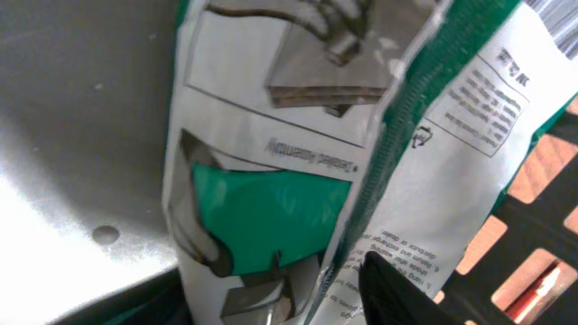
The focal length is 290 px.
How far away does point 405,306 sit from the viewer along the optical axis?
0.061 metres

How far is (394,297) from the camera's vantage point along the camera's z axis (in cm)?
6.6

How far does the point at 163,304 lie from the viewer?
61 millimetres
